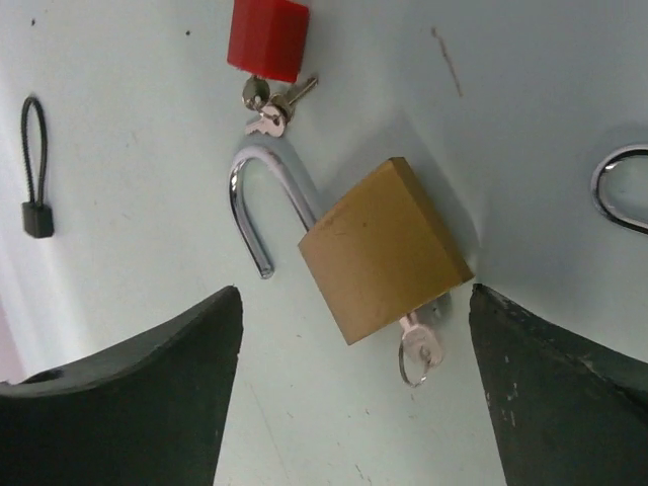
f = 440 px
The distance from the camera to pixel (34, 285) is 58.5 cm.
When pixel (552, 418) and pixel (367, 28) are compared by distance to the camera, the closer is pixel (552, 418).
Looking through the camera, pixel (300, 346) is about 22.9 cm away.
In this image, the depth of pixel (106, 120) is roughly 33.8 cm.
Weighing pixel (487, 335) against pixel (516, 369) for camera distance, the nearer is pixel (516, 369).
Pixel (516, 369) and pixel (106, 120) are 33.8 cm apart.
